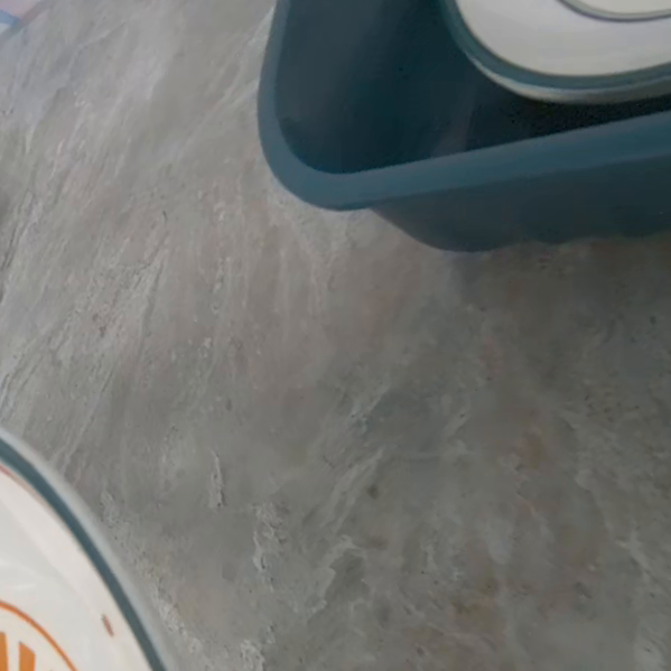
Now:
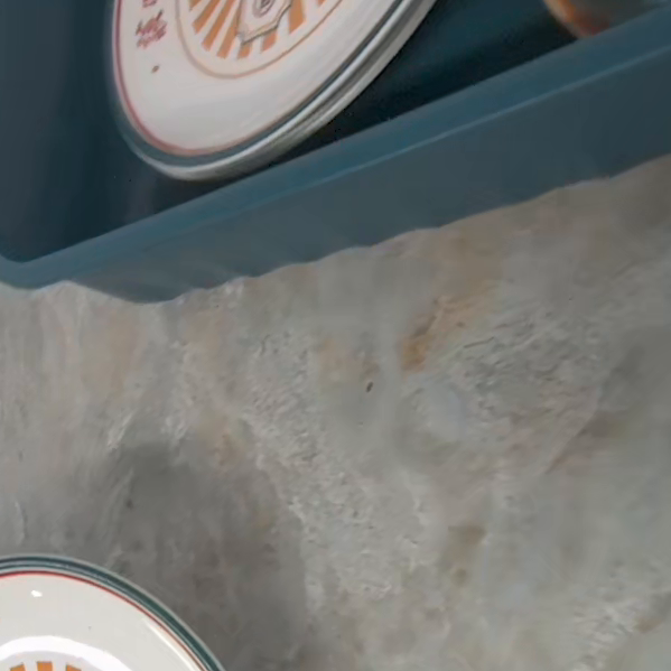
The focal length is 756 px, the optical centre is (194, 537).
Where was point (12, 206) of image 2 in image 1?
[317, 106]
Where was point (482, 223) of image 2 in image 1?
out of view
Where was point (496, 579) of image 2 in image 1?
out of view
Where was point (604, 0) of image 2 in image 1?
out of view
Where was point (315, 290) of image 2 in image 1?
out of view
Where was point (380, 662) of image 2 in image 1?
out of view
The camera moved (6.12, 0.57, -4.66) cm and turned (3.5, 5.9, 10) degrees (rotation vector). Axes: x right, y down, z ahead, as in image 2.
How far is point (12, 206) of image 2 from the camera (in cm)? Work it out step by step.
Match in image 1: (317, 106)
Lens distortion: small, but non-square pixels can throw off triangulation
Depth ~ 28.7 cm
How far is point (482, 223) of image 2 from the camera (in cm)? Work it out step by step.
Match in image 1: out of view, so can't triangulate
Depth ~ 22.3 cm
